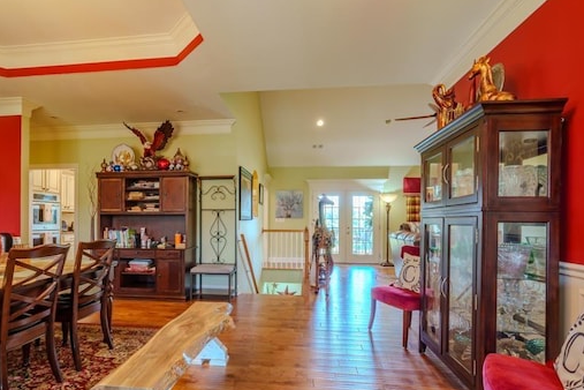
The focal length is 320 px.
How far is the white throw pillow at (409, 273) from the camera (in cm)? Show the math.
Edges: (407, 253), (407, 290)
True size ≈ 36.0 cm
Apparent size = 290 - 253 = 37 px
Depth = focal length × true size / apparent size = 320 × 36.0 / 37 = 311.4 cm
